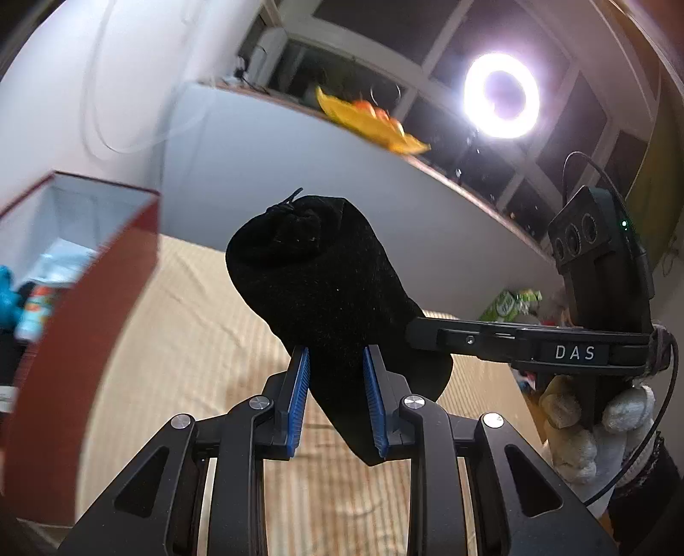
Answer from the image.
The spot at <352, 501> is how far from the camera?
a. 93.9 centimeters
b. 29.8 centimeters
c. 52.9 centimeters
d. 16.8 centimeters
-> d.
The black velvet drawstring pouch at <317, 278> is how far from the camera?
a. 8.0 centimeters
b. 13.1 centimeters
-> b.
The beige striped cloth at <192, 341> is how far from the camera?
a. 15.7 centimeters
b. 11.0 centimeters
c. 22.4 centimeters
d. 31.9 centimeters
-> c.
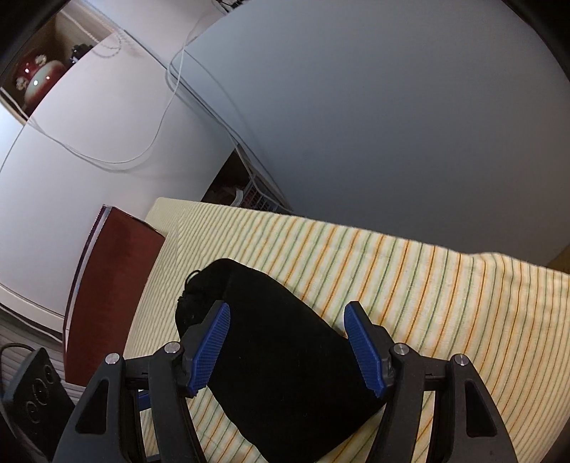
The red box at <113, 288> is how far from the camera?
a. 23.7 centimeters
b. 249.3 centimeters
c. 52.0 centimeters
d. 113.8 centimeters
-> a.
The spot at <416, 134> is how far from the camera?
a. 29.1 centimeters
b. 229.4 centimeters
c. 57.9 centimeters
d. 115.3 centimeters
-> a.
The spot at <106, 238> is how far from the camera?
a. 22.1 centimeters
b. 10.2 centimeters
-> a.
